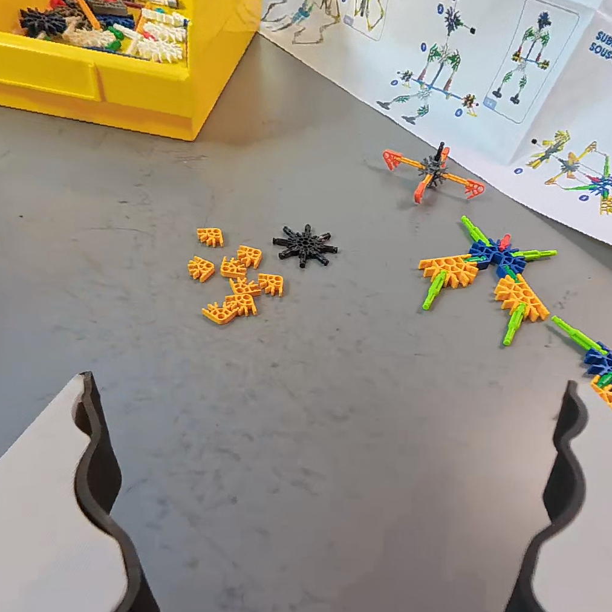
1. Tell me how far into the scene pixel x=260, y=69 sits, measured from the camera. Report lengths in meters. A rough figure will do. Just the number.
0.52
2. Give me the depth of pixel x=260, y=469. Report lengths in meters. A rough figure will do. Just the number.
0.21
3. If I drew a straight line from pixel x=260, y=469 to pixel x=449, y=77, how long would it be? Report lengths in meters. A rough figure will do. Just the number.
0.42
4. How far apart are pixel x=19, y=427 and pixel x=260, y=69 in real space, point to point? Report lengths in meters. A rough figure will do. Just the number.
0.42
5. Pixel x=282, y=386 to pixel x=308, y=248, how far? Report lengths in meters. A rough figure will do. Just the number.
0.11
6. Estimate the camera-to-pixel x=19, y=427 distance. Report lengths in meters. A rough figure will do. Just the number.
0.21
